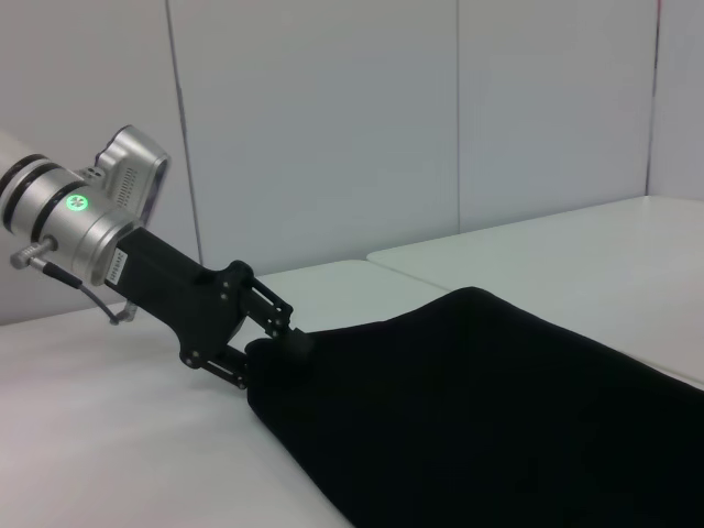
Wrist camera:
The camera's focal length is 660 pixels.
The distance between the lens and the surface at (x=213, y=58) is 75 cm.
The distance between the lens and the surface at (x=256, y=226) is 82 cm.
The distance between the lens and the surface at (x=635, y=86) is 108 cm.
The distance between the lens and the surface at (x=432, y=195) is 94 cm.
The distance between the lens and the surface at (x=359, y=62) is 83 cm.
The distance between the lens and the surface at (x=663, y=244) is 85 cm.
